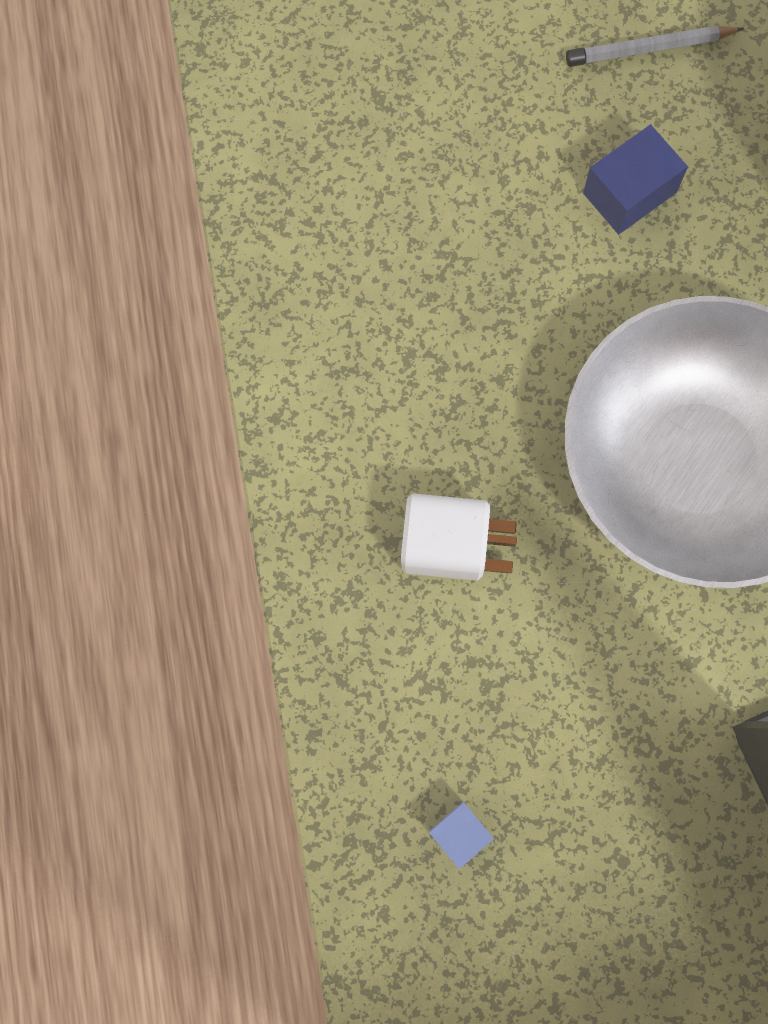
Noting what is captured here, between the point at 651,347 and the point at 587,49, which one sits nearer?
the point at 651,347

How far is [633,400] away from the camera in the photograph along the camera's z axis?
679 millimetres

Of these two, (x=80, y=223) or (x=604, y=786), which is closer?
(x=604, y=786)

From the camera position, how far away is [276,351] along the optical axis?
2.303ft

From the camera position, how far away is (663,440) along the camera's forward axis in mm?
678

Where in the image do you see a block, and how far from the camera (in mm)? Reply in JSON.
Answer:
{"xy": [634, 179], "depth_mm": 681}

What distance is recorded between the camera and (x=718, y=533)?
665mm

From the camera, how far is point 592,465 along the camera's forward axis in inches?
26.07

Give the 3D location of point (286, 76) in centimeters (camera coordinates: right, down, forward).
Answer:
(-5.9, -26.4, 73.8)

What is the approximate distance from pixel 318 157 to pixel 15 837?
3.474 ft

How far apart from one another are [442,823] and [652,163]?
14.92 inches

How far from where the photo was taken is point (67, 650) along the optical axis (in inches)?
60.39

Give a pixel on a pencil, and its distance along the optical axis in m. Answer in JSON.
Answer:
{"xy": [648, 44], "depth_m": 0.723}

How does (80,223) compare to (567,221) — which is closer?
(567,221)

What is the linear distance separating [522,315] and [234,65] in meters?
0.24

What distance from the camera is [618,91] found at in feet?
2.39

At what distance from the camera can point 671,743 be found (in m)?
0.65

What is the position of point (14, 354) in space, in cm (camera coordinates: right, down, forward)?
(-49.1, -20.9, 161.8)

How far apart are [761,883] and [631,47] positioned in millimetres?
479
